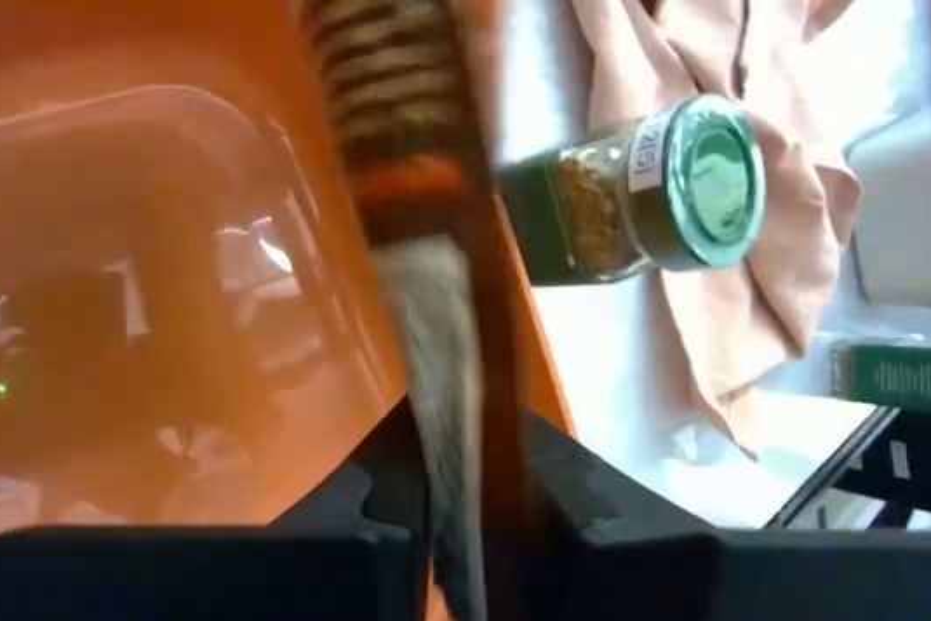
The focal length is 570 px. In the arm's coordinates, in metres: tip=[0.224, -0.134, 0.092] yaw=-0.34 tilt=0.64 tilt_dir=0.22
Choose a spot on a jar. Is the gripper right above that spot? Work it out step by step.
Jar: pixel (639, 200)
Going straight down, the gripper lands at: (279, 366)
Error right in the image ≈ 0.057 m
Error up in the image ≈ 0.048 m
Image right, in the arm's axes = (cos(yaw), sin(yaw)) = (cos(-0.34), sin(-0.34)) = (0.943, -0.333)
Image up, in the arm's axes = (-sin(yaw), cos(yaw)) = (0.333, 0.943)
Move = error right · image right + error up · image up = 0.057 · (0.943, -0.333) + 0.048 · (0.333, 0.943) = (0.070, 0.026) m
Goal = tip + move = (0.224, -0.134) + (0.070, 0.026) = (0.294, -0.108) m
Distance to move = √(0.070² + 0.026²) = 0.075 m
Lined up (within 0.02 m)? 0.075 ≥ 0.02, so no
